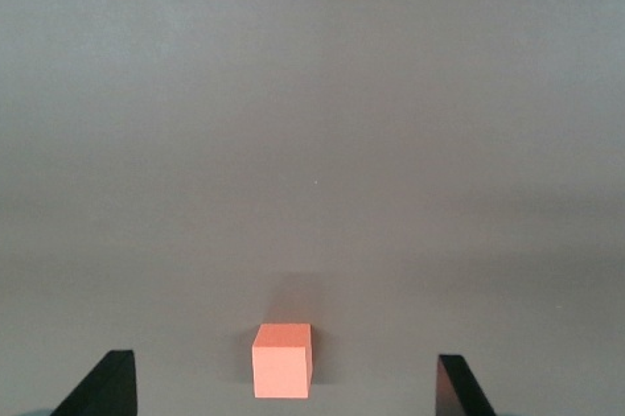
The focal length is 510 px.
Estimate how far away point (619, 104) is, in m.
0.554
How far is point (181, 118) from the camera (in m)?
0.582
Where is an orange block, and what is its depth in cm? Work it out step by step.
Location: (282, 353)
Edges: (282, 324), (282, 398)
Apparent span = 398 − 324 = 74 px
Physical span ≈ 8.2 cm
Depth = focal length × physical span ÷ apparent span = 510 × 8.2 ÷ 74 = 56.5 cm
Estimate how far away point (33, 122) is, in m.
0.591
